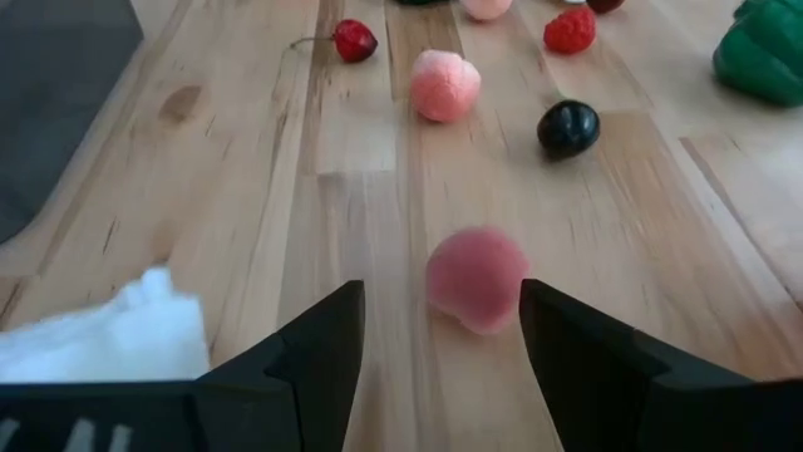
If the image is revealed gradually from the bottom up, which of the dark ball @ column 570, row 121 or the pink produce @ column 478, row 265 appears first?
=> the pink produce
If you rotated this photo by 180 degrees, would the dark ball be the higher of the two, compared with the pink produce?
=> no
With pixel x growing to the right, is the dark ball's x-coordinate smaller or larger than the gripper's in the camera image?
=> larger
